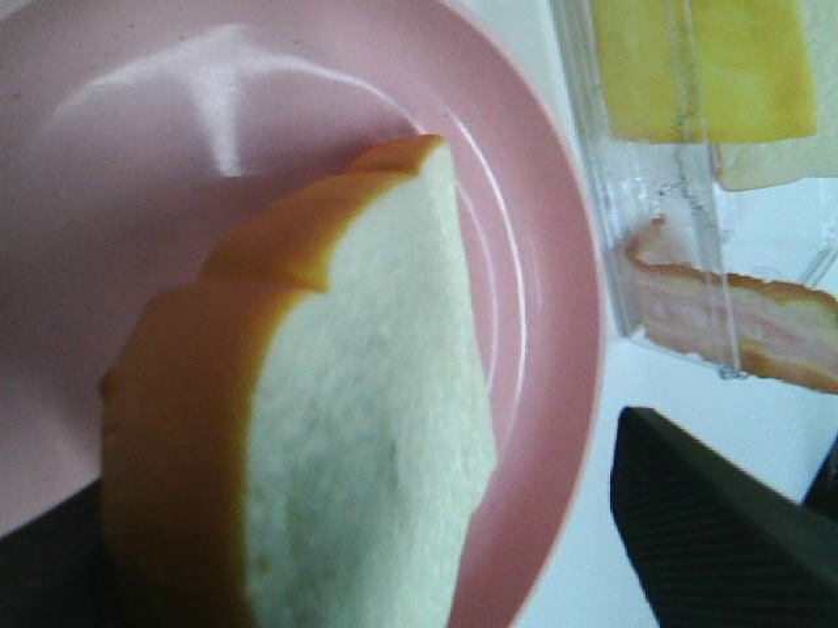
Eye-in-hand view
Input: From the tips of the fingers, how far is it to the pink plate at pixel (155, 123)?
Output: 9.1 centimeters
